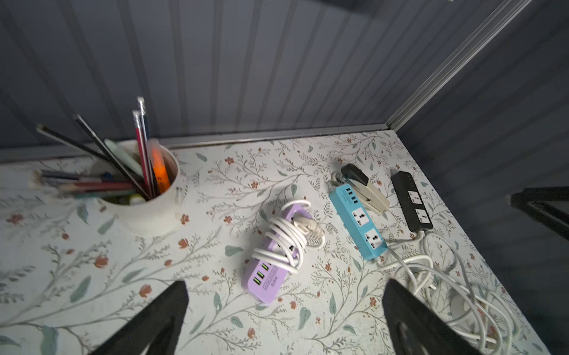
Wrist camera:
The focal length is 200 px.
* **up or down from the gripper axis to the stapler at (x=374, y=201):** Down.
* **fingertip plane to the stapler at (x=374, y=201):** 34 centimeters.
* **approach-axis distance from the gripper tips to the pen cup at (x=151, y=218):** 15 centimeters.
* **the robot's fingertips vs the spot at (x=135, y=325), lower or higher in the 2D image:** Higher.
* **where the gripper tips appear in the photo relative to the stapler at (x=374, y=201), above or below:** Below.
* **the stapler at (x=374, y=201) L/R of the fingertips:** Right.
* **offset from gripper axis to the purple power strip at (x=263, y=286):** 3 centimeters left, 18 centimeters down.
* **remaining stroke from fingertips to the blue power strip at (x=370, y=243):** 25 centimeters.
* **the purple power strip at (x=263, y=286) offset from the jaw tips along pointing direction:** 13 centimeters.
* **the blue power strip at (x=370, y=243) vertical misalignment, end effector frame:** 22 centimeters down.
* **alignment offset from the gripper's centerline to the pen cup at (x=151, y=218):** 18 centimeters left, 8 centimeters down.
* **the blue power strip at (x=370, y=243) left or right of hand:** Right.
